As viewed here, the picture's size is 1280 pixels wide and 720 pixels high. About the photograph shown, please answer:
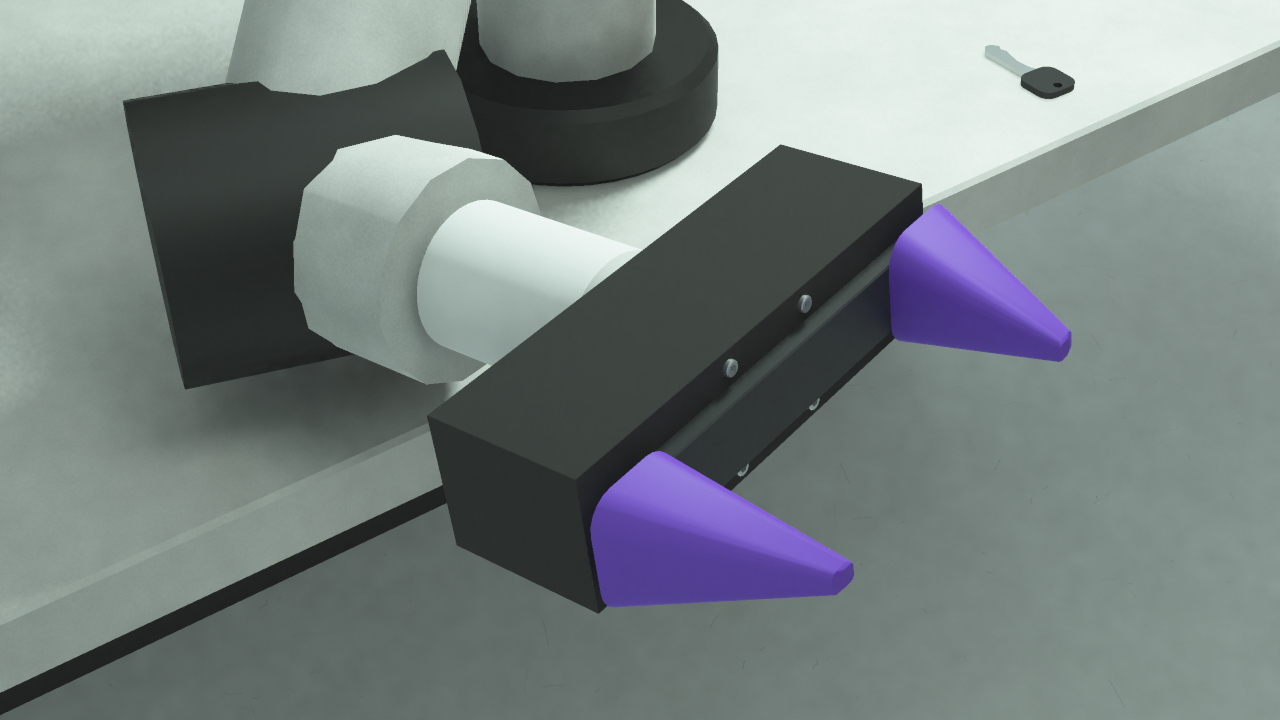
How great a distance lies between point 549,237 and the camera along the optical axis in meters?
0.542

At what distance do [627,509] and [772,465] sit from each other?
134.9cm

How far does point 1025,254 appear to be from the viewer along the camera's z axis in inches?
81.25

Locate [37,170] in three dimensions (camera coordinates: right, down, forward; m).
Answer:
(-0.245, -0.077, 0.762)

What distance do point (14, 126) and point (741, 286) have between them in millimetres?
409

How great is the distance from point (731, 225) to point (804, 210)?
0.071 feet

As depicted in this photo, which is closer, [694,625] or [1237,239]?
[694,625]

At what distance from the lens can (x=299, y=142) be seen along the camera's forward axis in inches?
22.59

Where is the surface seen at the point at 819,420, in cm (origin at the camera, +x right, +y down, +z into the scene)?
(17.6, 5.9, 184.4)

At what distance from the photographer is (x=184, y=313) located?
56.7 centimetres

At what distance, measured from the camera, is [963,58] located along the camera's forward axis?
829 millimetres

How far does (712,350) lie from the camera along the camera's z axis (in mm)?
489

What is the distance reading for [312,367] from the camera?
0.660 meters

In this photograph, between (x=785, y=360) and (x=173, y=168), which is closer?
(x=785, y=360)

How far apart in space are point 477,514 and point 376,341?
93mm

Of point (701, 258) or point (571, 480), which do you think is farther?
point (701, 258)

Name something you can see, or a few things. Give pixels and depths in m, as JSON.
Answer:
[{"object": "key", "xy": [1033, 77], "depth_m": 0.809}]

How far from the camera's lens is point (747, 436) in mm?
498
